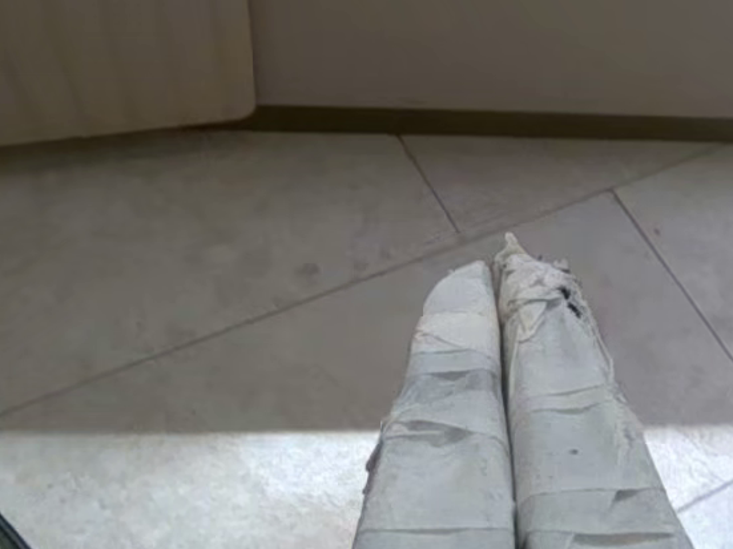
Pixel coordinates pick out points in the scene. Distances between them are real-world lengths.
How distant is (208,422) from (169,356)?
7.7cm

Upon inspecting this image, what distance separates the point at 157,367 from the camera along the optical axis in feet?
2.67

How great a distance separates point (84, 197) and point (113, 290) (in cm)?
11.9

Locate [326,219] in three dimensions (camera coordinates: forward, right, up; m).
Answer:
(0.907, -0.039, 0.055)

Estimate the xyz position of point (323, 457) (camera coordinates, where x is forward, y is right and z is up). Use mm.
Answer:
(773, -37, -167)

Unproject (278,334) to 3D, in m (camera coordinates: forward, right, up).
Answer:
(0.835, -0.082, -0.059)

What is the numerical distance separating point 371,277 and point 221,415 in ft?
0.67

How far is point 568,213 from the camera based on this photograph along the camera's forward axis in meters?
0.92

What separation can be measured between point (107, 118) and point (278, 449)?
396 millimetres

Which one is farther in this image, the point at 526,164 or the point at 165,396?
the point at 526,164

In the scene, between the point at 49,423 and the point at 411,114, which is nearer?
the point at 49,423

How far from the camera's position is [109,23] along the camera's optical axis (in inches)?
31.94

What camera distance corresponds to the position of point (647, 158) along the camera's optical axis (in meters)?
0.96

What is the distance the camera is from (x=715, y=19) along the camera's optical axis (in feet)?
2.68

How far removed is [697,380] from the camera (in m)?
0.82

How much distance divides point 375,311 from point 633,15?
0.38 meters

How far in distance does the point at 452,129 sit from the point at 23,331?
1.600 ft

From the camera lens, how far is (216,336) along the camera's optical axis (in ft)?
2.73

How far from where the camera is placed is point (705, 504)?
760 millimetres

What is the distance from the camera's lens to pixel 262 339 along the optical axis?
32.79 inches
